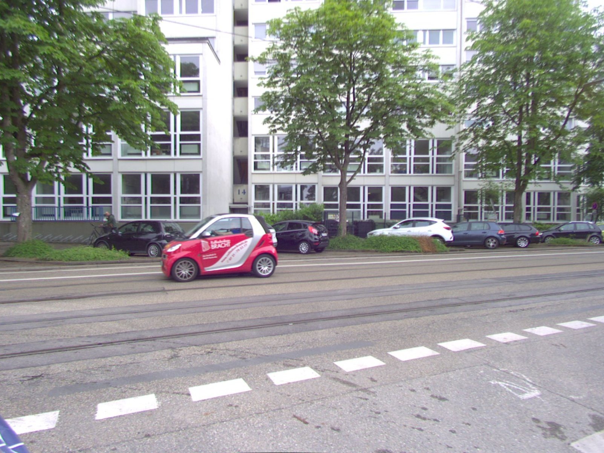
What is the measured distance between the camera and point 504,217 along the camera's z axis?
34736mm

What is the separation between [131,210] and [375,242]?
14.9m

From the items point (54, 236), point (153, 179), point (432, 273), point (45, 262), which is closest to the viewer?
point (432, 273)

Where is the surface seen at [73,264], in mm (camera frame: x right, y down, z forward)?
(-7029, 1124, 11245)

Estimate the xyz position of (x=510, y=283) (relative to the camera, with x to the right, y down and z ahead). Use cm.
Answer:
(473, 125, 882)

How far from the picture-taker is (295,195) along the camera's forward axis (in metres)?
29.4

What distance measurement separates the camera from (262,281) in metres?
8.56

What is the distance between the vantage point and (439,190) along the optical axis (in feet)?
113

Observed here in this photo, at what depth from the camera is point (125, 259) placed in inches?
488

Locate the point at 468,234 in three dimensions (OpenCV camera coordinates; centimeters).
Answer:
(884, 43, 2048)

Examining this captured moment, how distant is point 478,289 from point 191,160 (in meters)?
18.5

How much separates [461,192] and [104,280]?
1280 inches

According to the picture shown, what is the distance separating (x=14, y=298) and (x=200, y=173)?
16.7m

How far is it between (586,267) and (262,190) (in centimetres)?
2634

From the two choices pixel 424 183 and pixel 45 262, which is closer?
pixel 45 262

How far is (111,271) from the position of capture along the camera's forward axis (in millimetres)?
10252

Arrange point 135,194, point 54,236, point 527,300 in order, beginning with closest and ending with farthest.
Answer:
point 527,300, point 54,236, point 135,194

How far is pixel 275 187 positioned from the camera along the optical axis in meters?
29.4

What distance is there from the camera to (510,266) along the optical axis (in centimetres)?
1198

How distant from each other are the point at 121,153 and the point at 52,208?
4962 millimetres

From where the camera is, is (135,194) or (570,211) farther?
(570,211)

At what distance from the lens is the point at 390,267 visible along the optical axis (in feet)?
37.1

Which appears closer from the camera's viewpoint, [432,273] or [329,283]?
[329,283]
